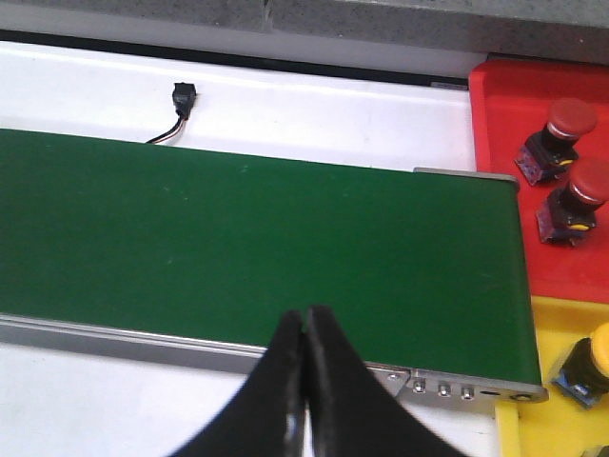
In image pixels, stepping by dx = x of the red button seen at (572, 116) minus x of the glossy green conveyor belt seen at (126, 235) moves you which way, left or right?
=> right
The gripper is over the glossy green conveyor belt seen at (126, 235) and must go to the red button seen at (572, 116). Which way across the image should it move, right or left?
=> right
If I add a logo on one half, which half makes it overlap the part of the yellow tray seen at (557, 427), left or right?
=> right
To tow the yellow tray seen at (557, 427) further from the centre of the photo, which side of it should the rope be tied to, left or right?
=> right
